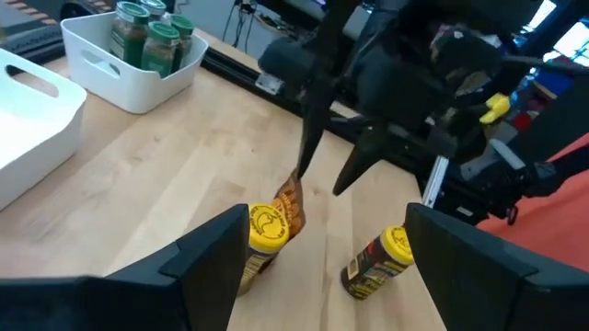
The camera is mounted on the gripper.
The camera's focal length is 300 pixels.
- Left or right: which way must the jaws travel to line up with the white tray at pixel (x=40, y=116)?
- Left
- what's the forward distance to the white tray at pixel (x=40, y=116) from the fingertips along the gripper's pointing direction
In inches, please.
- 10.1 in
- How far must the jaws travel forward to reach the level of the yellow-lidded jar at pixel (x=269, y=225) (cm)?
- 14.6 cm
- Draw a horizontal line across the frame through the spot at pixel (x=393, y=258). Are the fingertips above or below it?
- Above
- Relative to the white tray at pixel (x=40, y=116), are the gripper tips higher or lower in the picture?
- Lower
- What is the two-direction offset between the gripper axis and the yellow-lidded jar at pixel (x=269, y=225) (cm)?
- 3.6 cm left and 8.9 cm down
